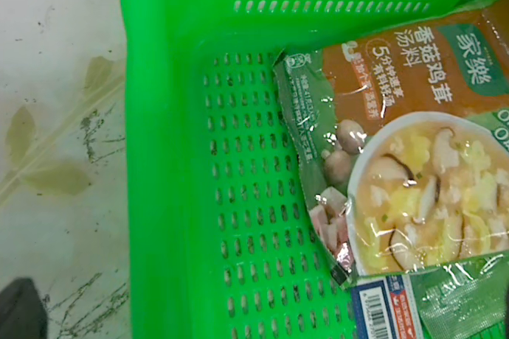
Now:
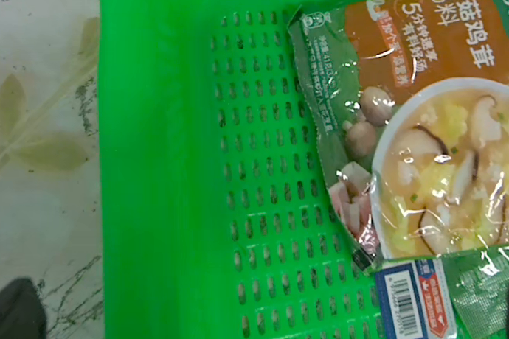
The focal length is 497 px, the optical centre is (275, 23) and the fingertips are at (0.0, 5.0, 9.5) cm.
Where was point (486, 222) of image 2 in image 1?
[448, 240]
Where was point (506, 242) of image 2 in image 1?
[465, 257]
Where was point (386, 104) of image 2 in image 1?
[359, 135]
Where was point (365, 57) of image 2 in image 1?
[341, 94]
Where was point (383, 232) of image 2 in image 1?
[358, 250]
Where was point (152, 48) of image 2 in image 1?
[167, 76]
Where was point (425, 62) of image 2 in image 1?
[393, 98]
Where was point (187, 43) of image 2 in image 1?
[184, 79]
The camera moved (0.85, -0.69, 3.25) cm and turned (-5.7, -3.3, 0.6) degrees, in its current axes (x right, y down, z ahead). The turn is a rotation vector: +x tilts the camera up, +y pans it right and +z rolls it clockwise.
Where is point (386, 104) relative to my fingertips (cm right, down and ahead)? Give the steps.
Same point in image 1: (359, 135)
Lens distortion: small, but non-square pixels can throw off triangulation
Estimated depth: about 23.3 cm
Right of the camera: about 5.2 cm
Down from the camera: about 3.6 cm
Offset = (right, down, depth) - fingertips = (5.2, 3.6, 23.3) - (0.0, 5.0, 9.5) = (5.2, -1.4, 13.8) cm
Would closing now pinch that exact spot? no
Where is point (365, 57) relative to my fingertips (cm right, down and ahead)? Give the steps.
Same point in image 1: (341, 94)
Lens distortion: small, but non-square pixels can throw off triangulation
Estimated depth: about 24.4 cm
Right of the camera = (x - centre x) * depth / focal length = (365 - 275) * 24.4 / 497 = 4.4 cm
Down from the camera = (y - centre y) * depth / focal length = (57 - 23) * 24.4 / 497 = 1.7 cm
Offset = (right, down, depth) - fingertips = (4.4, 1.7, 24.4) - (0.0, 5.0, 9.5) = (4.4, -3.3, 14.9) cm
Would closing now pinch that exact spot? no
